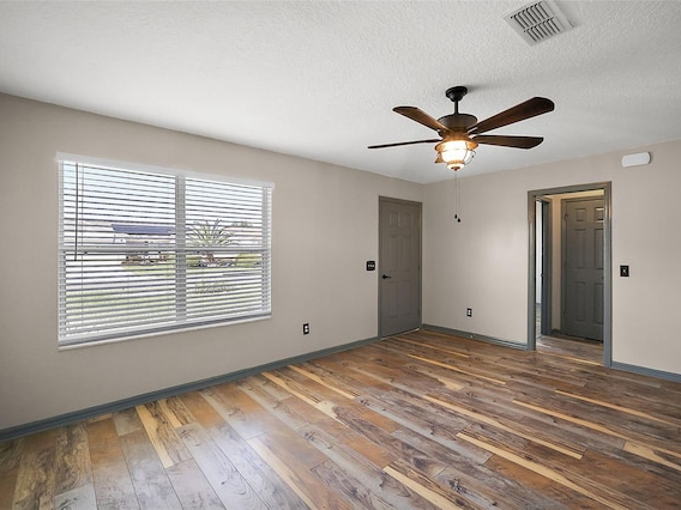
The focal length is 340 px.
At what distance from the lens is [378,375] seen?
3691 mm

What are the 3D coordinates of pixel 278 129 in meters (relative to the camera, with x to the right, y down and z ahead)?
(-0.57, -1.17, 3.21)

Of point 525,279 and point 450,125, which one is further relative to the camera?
point 525,279

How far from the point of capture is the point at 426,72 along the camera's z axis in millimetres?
2152

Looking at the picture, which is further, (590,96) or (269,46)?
(590,96)

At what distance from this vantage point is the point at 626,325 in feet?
12.1

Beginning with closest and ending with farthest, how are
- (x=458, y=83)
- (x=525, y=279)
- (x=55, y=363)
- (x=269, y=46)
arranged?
(x=269, y=46), (x=458, y=83), (x=55, y=363), (x=525, y=279)

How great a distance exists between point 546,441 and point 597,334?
11.4 feet

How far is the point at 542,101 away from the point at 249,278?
309 centimetres

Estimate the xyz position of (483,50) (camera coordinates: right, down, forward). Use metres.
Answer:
(0.81, -1.16, 1.90)

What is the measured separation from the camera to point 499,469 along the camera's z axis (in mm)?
2066

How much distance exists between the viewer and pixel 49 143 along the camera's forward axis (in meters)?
2.67

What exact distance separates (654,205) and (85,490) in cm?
533

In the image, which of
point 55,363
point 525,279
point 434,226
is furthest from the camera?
point 434,226

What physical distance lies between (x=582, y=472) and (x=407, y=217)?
13.0 ft

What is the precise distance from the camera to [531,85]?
2284 millimetres

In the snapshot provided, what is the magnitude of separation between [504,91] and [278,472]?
293 cm

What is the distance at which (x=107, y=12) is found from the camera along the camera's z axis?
5.45 feet

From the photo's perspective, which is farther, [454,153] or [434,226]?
[434,226]

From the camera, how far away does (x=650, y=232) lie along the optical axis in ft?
11.6

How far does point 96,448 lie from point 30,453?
0.41m

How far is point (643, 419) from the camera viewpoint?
2633mm

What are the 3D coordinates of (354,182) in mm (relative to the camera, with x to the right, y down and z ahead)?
(199, -1004, 4707)
